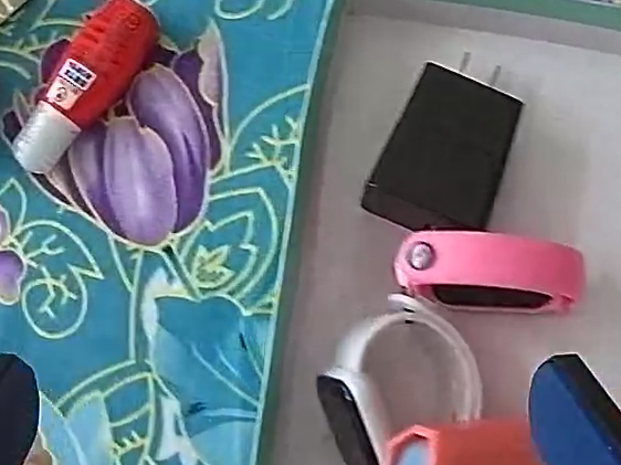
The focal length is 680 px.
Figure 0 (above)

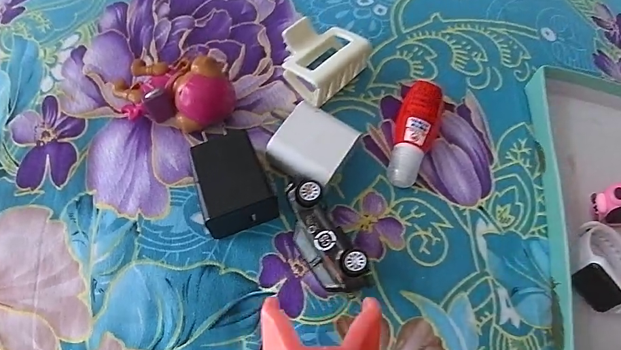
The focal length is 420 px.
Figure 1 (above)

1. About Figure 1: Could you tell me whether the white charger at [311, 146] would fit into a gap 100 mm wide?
Yes.
